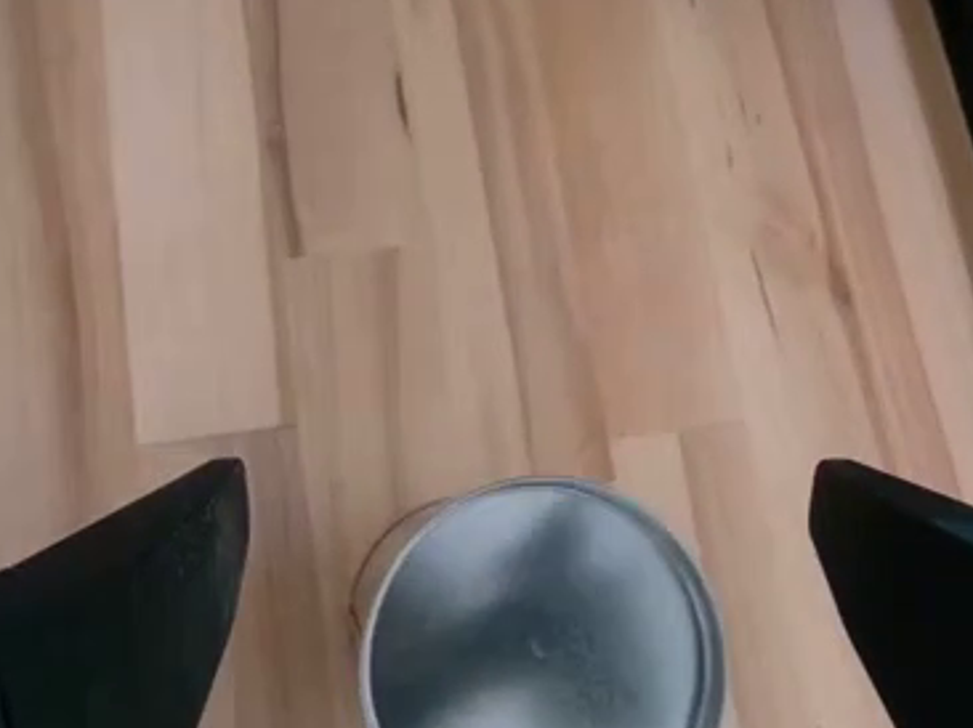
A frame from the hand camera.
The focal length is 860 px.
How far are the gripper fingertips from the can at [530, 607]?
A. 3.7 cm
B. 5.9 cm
B
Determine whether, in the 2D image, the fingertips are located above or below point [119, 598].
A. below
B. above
B
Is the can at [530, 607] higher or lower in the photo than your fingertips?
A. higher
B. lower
B
